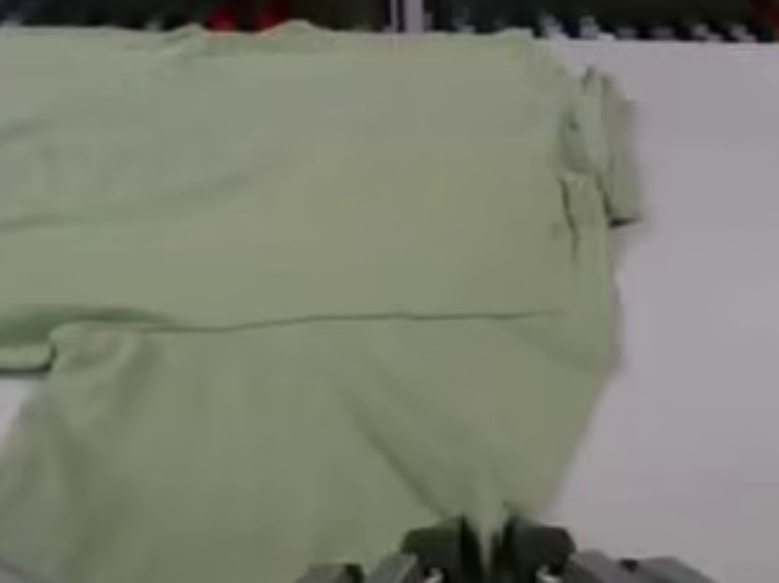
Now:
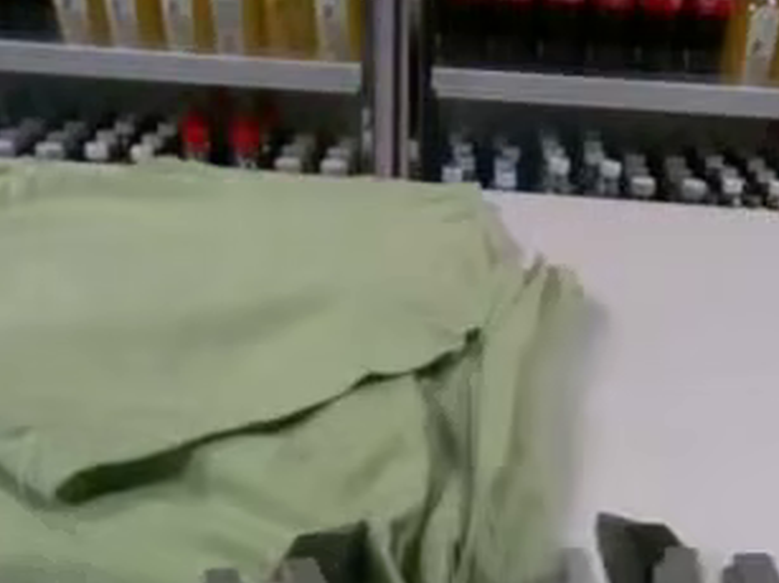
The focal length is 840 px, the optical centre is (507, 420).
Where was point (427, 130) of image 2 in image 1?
[434, 14]
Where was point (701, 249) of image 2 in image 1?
[700, 71]
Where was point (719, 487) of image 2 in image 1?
[722, 191]
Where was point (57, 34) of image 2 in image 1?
out of view
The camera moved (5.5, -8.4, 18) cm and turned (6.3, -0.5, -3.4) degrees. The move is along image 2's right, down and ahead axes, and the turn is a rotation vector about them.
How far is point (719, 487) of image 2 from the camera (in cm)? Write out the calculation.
Same point in image 1: (722, 191)
Lens distortion: small
Without the rotation = (722, 191) rotated by (-6.3, 0.5, 3.4) degrees = (735, 300)
Parallax in y = 300 - 487 = -187 px
Pixels from centre = 300 - 420 = -120 px
Depth = (focal length * move down - pixels from centre * move ahead) / parallax = (840 * (-8.4) - (-120) * 18) / (-187) = (-7056 - (-2160)) / (-187) = -4896 / (-187) = 26.2 cm
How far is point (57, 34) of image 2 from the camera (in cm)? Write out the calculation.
Same point in image 1: out of view, so can't triangulate
Depth by eye ~ 118.2 cm
